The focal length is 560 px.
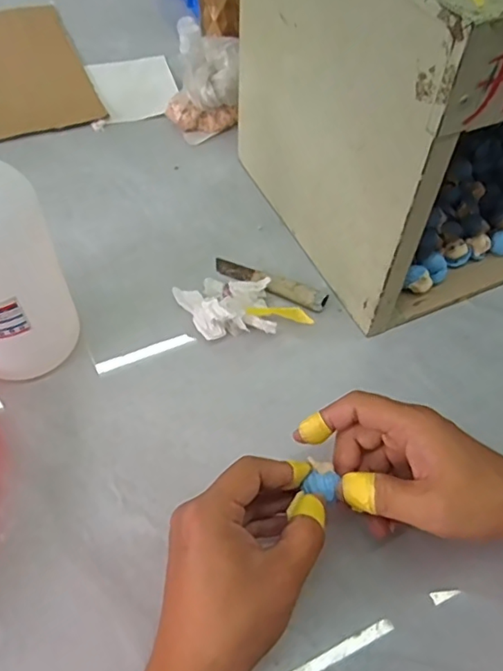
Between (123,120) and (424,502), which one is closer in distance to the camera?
(424,502)

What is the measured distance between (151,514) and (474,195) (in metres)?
0.445

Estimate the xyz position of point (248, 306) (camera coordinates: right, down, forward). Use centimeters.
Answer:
(-0.2, -2.6, 50.8)

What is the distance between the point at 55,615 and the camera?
373mm

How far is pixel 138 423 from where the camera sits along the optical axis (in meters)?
0.453

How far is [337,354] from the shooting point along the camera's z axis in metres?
0.498

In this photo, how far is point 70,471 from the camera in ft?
1.402

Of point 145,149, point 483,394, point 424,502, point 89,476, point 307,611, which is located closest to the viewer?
point 424,502

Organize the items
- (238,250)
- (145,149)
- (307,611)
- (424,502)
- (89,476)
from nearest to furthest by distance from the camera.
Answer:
(424,502) → (307,611) → (89,476) → (238,250) → (145,149)

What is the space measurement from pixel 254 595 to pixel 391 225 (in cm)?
27.0

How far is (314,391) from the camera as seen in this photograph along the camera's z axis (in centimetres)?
47.1

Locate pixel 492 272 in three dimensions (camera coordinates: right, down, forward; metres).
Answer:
(0.238, -0.062, 0.545)

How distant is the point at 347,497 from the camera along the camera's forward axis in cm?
35.9

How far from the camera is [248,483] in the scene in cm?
33.4

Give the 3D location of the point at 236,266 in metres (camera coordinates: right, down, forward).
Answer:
(-0.015, -0.069, 0.557)

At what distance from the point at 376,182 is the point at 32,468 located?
0.338 meters

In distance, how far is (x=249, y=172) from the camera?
0.636 meters

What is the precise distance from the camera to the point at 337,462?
38.1 centimetres

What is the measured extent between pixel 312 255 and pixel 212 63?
0.267 meters

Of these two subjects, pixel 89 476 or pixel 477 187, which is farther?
pixel 477 187

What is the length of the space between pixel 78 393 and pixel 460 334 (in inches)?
13.41

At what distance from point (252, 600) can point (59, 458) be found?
20.3 cm

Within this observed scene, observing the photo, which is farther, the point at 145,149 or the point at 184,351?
the point at 145,149
